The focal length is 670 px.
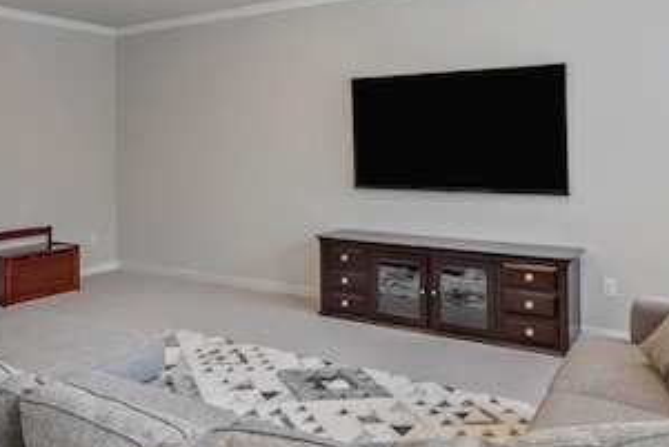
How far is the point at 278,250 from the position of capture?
603cm

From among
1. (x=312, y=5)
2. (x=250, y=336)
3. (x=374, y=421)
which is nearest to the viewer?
(x=374, y=421)

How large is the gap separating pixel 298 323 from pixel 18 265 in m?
2.34

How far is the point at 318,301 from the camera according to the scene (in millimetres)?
5667

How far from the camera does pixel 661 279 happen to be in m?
4.71

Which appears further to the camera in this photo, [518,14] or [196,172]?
[196,172]

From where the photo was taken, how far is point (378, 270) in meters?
5.07

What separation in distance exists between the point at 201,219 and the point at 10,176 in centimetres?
180

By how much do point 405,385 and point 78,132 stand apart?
165 inches

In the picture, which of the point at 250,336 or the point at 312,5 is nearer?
the point at 250,336

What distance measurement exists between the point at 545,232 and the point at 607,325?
695mm

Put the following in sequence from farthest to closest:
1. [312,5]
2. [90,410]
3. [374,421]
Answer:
[312,5] > [374,421] > [90,410]

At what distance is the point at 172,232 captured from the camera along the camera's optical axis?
21.5 ft

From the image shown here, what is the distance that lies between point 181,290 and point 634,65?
391 centimetres

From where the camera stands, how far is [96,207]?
6.65m

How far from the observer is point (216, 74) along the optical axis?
20.0 ft

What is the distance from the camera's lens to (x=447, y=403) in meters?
3.67

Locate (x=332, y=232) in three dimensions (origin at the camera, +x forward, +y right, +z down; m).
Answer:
(5.54, -0.04, 0.05)

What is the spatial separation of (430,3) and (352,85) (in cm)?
87

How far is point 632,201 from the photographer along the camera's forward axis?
471 cm

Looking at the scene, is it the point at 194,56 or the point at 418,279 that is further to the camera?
the point at 194,56

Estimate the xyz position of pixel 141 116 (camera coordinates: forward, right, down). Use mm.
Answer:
(6607, -1985, -1086)

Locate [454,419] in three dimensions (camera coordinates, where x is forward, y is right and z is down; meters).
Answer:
(3.49, 0.54, 0.90)
